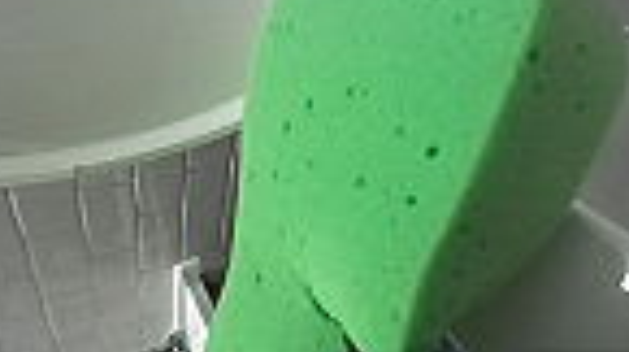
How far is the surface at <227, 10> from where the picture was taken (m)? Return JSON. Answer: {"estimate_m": 0.217}
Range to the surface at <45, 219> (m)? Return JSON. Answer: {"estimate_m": 0.555}
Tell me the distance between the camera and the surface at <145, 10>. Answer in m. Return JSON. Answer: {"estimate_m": 0.204}
